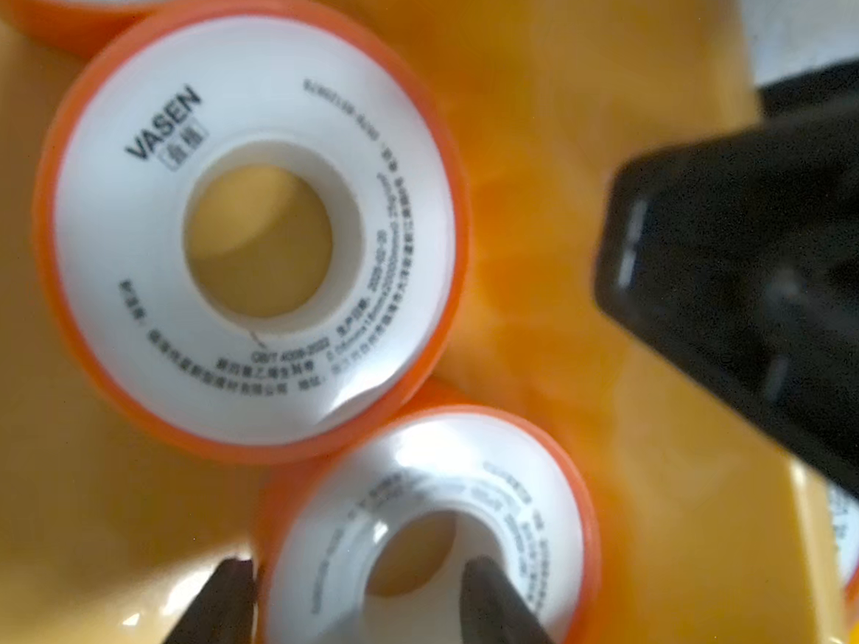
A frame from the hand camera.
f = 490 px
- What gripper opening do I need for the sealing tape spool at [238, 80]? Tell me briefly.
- The span of the sealing tape spool at [238, 80] from edge to edge is 7 cm.
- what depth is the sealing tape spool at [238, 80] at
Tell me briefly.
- In camera coordinates, the sealing tape spool at [238, 80] has a depth of 8 cm.
